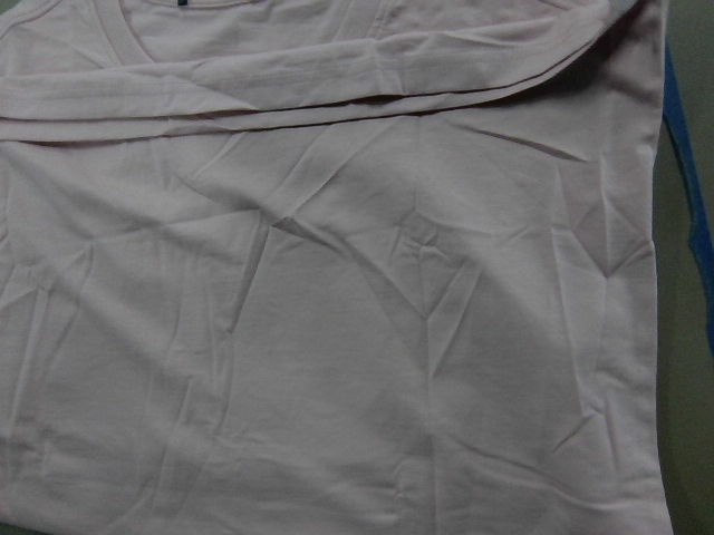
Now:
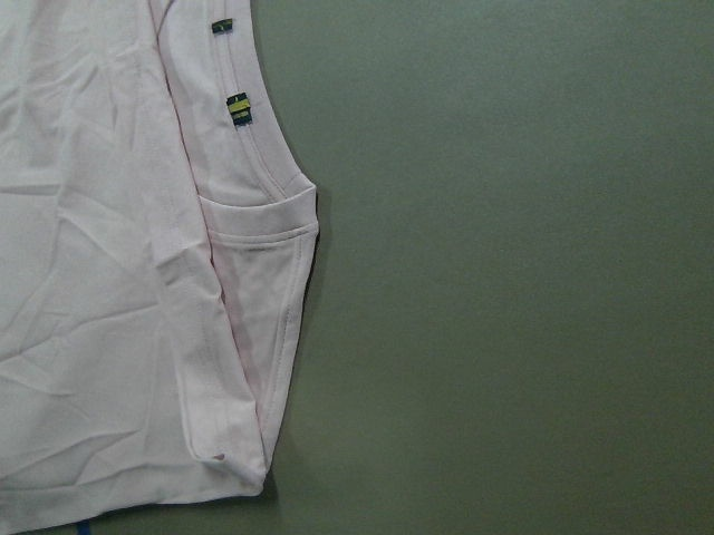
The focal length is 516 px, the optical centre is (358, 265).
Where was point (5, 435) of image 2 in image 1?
out of view
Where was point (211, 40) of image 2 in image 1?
out of view
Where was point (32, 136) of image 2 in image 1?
out of view
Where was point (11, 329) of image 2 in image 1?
out of view
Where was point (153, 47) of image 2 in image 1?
out of view
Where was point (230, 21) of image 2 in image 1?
out of view
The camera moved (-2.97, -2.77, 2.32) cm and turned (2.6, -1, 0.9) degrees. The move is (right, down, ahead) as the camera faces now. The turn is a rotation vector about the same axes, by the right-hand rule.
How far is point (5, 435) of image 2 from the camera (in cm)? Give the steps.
Match in image 1: out of view, so can't triangulate
Depth: about 31.2 cm
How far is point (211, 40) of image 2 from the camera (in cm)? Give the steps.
Match in image 1: out of view, so can't triangulate
Depth: about 29.3 cm
